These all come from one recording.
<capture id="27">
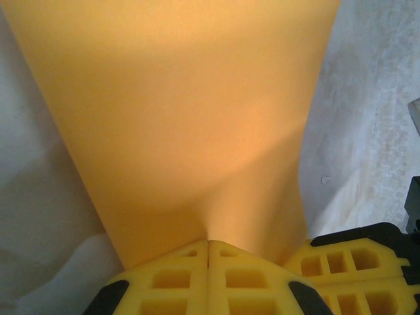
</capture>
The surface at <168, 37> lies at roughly 7 cm from the camera.
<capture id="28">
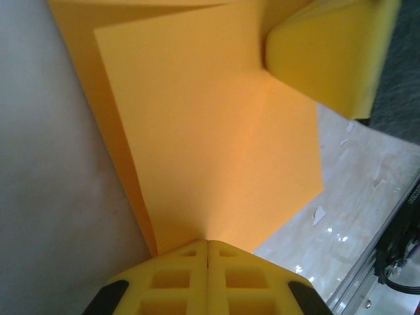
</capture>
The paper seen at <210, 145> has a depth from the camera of 8 cm.
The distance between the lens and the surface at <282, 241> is 14 cm.
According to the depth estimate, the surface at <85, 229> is 7 cm from the camera.
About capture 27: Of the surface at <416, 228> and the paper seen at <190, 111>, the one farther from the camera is the surface at <416, 228>.
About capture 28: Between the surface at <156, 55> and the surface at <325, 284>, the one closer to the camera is the surface at <156, 55>.
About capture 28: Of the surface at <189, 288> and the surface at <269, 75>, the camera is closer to the surface at <189, 288>.
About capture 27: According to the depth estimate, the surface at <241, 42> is 9 cm from the camera.
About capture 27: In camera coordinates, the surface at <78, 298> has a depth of 7 cm.
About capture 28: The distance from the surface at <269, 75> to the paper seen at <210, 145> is 4 cm.
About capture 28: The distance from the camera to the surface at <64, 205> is 6 cm.
